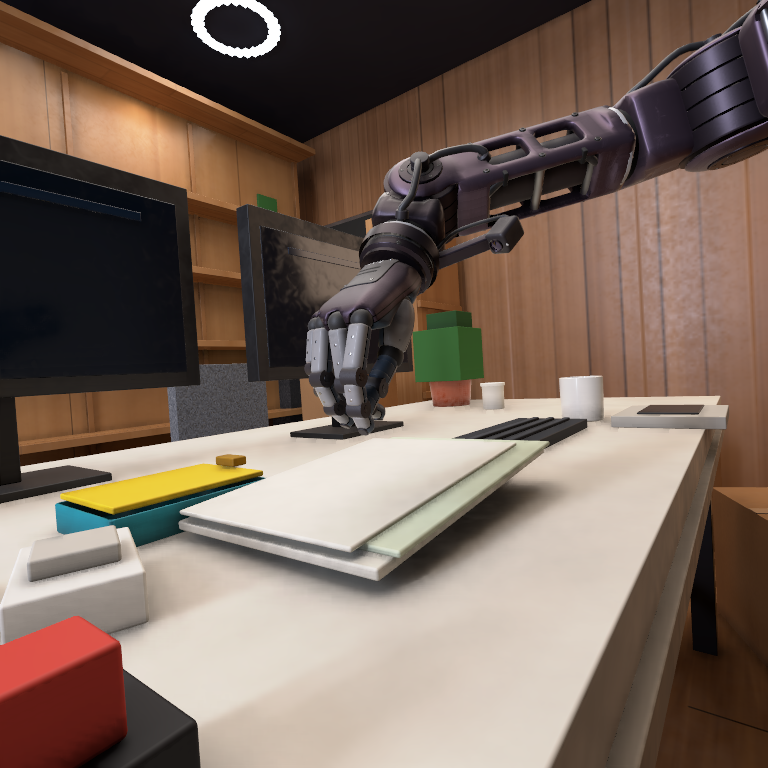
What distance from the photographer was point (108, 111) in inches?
108.32

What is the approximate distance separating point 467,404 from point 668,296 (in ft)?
5.672

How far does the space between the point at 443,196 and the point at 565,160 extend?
4.10 inches

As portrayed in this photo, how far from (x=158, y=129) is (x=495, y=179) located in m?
3.342

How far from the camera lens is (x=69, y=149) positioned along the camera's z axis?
2.565 metres

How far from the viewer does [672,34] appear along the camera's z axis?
8.413 ft

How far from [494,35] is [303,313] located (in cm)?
307.0

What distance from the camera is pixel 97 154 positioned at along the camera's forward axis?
2696 mm

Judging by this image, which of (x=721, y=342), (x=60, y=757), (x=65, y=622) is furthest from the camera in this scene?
(x=721, y=342)

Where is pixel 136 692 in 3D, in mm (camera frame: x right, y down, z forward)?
(-79, 99, 152)

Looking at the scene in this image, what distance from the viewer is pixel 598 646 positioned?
0.219 meters

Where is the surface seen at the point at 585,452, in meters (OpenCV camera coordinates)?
(0.289, 0.098, 0.679)

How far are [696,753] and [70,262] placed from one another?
1553mm

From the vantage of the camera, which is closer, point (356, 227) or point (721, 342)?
point (721, 342)

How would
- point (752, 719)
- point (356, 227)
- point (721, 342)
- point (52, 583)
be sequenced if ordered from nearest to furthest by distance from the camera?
1. point (52, 583)
2. point (752, 719)
3. point (721, 342)
4. point (356, 227)

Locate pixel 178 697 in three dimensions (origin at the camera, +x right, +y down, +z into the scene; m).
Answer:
(-0.087, 0.133, 0.201)

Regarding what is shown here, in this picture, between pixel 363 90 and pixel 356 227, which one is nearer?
pixel 363 90

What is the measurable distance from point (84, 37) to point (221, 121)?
844 mm

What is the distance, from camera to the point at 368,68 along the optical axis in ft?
10.797

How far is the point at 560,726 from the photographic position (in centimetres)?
17.2

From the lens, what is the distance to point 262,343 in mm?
890

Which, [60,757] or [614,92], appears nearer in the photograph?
[60,757]

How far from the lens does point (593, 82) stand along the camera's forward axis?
9.227 feet
